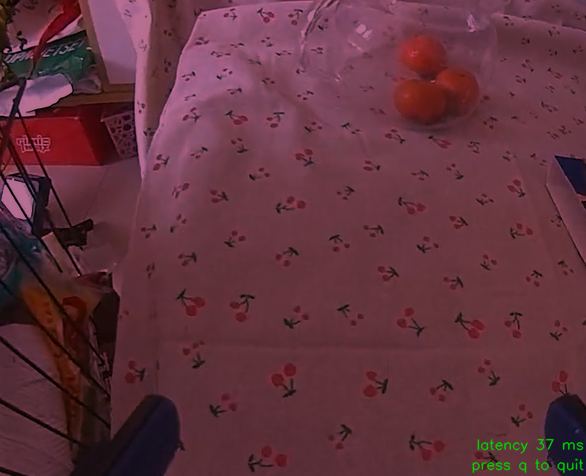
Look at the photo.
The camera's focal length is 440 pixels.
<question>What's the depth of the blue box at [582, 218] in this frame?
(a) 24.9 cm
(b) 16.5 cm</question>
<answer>(a)</answer>
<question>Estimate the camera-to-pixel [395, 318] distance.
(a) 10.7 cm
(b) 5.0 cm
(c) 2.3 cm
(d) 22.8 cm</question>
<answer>(d)</answer>
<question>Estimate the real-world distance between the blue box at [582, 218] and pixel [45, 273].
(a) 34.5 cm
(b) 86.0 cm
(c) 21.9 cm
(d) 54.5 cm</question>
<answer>(a)</answer>
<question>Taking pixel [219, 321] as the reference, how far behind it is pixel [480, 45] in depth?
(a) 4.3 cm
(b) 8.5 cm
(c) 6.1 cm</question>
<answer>(b)</answer>
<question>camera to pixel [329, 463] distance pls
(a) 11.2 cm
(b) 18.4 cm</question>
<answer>(b)</answer>
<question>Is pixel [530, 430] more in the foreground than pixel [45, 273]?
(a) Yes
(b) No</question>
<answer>(a)</answer>
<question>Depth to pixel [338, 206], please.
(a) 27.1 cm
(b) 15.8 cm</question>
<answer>(a)</answer>
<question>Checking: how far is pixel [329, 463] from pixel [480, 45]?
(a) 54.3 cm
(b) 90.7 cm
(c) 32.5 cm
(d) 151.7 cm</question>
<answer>(c)</answer>
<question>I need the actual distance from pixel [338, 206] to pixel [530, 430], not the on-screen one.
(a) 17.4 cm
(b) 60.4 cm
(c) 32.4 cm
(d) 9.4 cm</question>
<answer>(a)</answer>
